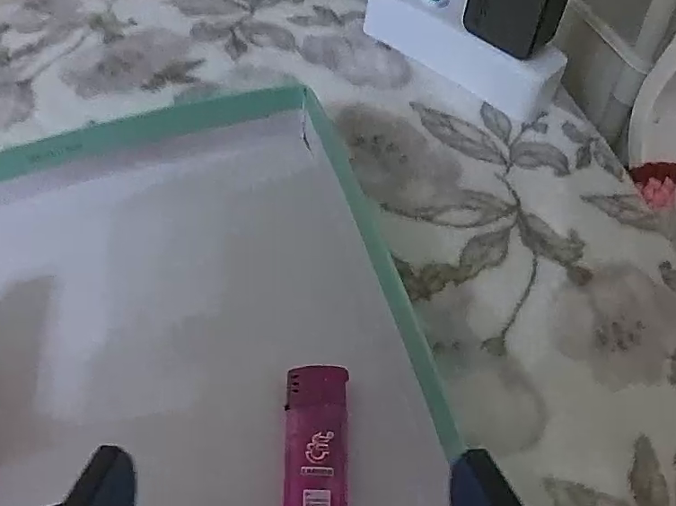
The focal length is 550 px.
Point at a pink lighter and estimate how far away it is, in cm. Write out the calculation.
Position in the image: (314, 458)
Opposite edges: (283, 488), (346, 490)
Size in the image = √((346 - 283)² + (490 - 488)²) = 63 px
True size ≈ 1.9 cm
Distance = focal length × true size / size in the image = 550 × 1.9 / 63 = 16.6 cm
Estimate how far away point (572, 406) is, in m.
0.184
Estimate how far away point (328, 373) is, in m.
0.179
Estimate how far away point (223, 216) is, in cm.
22.5
